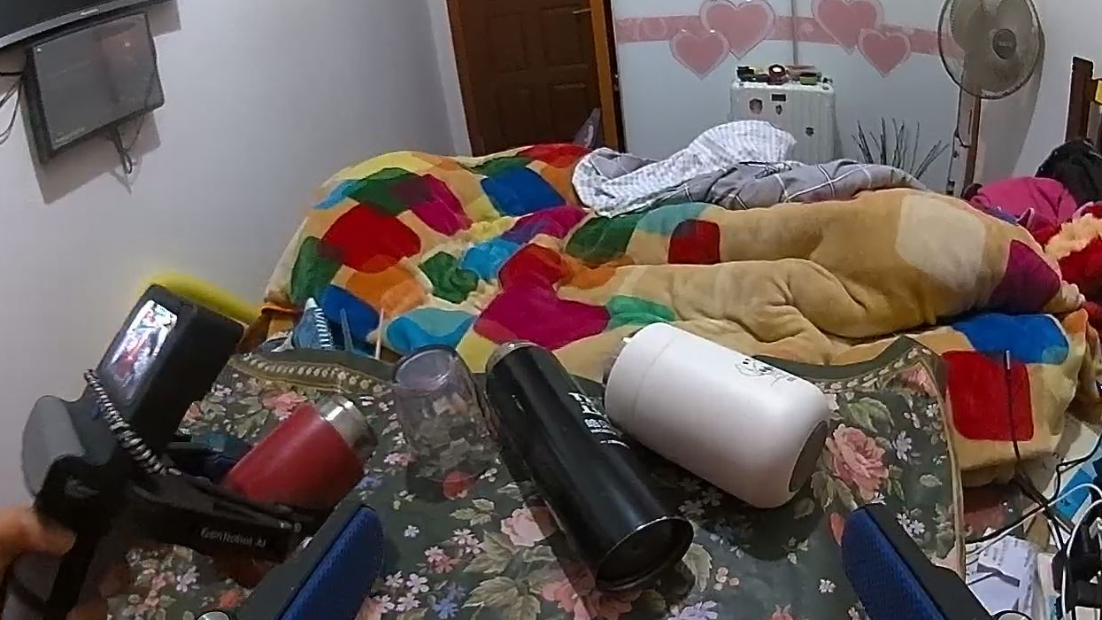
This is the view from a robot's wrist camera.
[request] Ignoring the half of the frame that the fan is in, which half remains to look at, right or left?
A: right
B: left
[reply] B
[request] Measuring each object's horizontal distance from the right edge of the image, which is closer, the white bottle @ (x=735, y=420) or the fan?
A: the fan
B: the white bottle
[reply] A
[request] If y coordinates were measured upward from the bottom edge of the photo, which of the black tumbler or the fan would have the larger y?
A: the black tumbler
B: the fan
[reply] B
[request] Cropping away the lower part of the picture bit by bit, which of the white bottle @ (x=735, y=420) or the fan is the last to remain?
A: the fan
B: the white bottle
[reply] A
